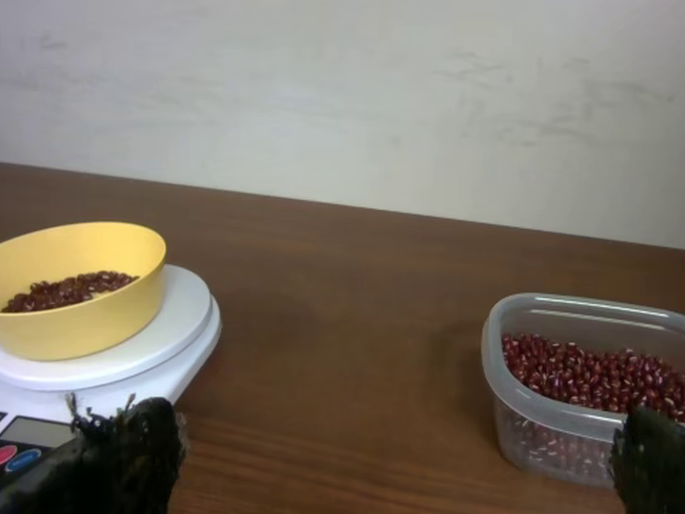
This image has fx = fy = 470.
Is 10 cm more than the distance from the fingertips to the scale at (9, 407)? Return a boolean.
Answer:
false
How much further along its pointing direction must the tool tip go to reach the level of the bowl at (66, 333)? Answer in a sentence.
Answer:
Depth-wise, along the approach, the bowl at (66, 333) lies in front of the fingers by 15.2 cm.
How far left/right must the TCP travel to sit in line with the bowl at (66, 333)? Answer in a sentence.
Answer:
The side offset from the fingertips to the bowl at (66, 333) works out to 19.8 cm left.
